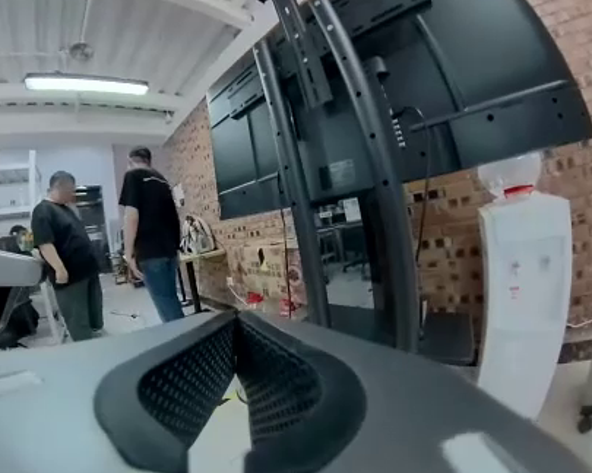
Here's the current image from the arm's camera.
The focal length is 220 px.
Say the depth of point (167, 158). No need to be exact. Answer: 102 inches.
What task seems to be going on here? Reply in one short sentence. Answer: No clear task is under way; two people are standing in the room and your gripper isn't visibly holding anything.
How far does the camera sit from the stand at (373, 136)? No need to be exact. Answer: 15 inches.
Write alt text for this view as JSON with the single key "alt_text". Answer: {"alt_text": "Wide-angle view of a room with a brick wall, two people in black tops, the back of a large screen on a stand, and a white water dispenser."}
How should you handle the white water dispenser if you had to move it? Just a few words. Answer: Keep it upright, avoid spilling
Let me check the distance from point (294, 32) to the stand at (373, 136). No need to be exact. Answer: 15 inches.
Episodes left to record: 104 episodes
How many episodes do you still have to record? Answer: 104 episodes
